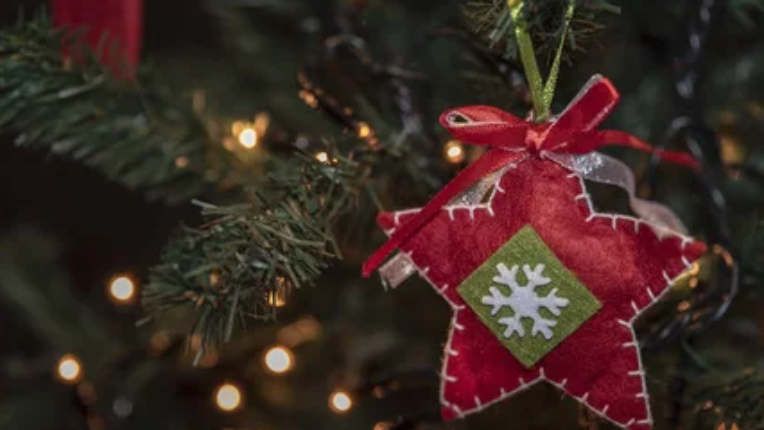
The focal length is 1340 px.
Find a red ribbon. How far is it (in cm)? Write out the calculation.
Location: (520, 147)
Edge pixels: (363, 266), (617, 97)
Span in the image = sqrt((617 - 363)^2 + (266 - 97)^2) = 305 px
Real span: about 9.2 cm
Distance from the camera = focal length * real span / span in the image = 1340 * 9.2 / 305 = 40.4 cm
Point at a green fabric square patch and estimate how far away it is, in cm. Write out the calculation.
Location: (528, 298)
Edge pixels: (486, 260), (571, 334)
Span in the image = sqrt((571 - 486)^2 + (334 - 260)^2) = 113 px
Real span: about 3.4 cm
Distance from the camera = focal length * real span / span in the image = 1340 * 3.4 / 113 = 40.3 cm
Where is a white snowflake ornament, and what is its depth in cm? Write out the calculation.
Location: (524, 301)
Edge pixels: (497, 275), (553, 326)
Span in the image = sqrt((553 - 497)^2 + (326 - 275)^2) = 76 px
Real span: about 2.3 cm
Distance from the camera = focal length * real span / span in the image = 1340 * 2.3 / 76 = 40.6 cm
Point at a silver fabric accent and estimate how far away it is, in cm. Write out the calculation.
Location: (621, 180)
Edge pixels: (544, 153), (685, 230)
Span in the image = sqrt((685 - 544)^2 + (230 - 153)^2) = 161 px
Real span: about 5.0 cm
Distance from the camera = focal length * real span / span in the image = 1340 * 5.0 / 161 = 41.6 cm
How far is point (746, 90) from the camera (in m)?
0.54
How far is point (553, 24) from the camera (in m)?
0.40
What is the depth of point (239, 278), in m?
0.38
